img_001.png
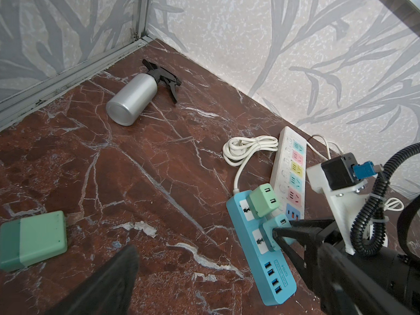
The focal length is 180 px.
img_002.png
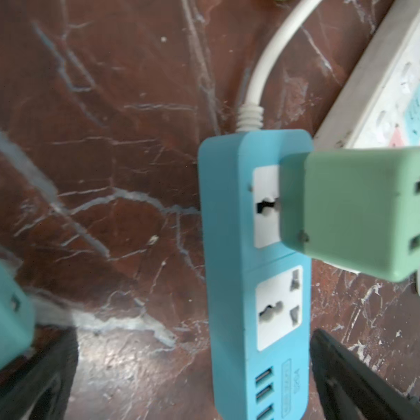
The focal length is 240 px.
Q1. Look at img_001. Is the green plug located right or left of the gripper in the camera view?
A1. Left.

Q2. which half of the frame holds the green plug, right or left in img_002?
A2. Right.

